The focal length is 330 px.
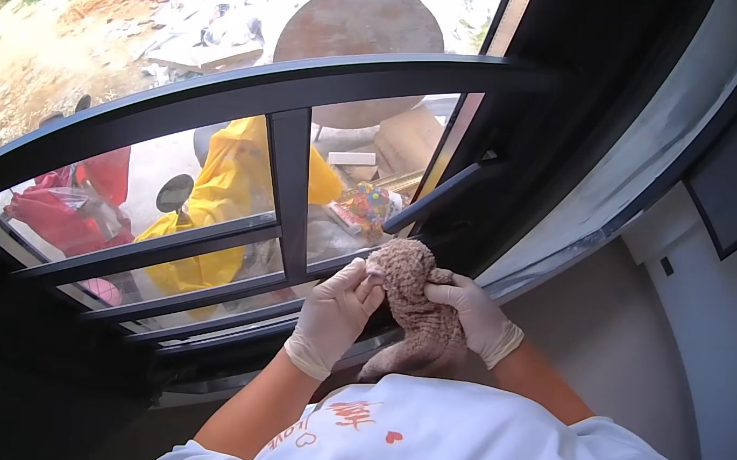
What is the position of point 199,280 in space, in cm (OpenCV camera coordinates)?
(-46.8, 14.7, 82.8)

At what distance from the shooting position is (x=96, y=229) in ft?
3.329

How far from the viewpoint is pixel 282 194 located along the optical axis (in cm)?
21.6

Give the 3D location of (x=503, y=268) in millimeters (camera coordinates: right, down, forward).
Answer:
(538, 160, 1238)

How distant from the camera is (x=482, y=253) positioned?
466 mm

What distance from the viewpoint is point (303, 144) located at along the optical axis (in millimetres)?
183

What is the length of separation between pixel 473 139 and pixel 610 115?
140 mm

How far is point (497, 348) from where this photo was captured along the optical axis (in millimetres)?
346

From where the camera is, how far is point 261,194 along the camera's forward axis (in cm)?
107.0

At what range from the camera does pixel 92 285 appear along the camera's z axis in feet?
3.137

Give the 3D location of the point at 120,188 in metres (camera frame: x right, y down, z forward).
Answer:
(-1.105, -0.169, 1.166)

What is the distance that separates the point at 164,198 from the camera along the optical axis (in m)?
0.637

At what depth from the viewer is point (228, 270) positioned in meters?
0.894
